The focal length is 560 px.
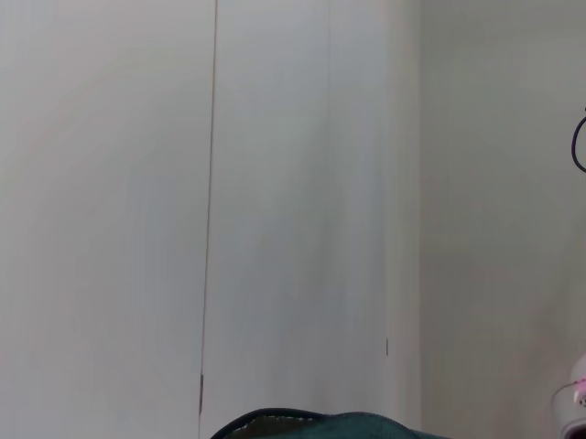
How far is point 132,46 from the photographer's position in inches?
21.29

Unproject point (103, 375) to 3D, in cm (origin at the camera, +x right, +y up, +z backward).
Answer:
(-16.2, -13.6, -49.6)

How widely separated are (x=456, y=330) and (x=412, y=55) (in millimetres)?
757

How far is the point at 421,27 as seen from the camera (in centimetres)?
165.8

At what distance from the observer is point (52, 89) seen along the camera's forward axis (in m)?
0.46

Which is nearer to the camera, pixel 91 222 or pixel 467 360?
pixel 91 222

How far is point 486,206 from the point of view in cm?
152.0

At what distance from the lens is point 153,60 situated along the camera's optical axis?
0.57 m

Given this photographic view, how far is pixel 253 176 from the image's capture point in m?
0.74

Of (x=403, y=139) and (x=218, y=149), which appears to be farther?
(x=403, y=139)

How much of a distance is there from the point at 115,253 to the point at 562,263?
1.26 m

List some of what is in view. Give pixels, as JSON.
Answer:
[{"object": "bag", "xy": [311, 424]}]

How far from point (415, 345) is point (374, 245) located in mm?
425

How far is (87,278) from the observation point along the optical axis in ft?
1.58

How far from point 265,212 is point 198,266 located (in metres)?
0.17

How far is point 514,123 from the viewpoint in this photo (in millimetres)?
1517

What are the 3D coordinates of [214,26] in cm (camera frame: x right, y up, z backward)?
(-8.6, 23.3, -66.9)

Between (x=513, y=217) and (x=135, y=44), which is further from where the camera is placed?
(x=513, y=217)
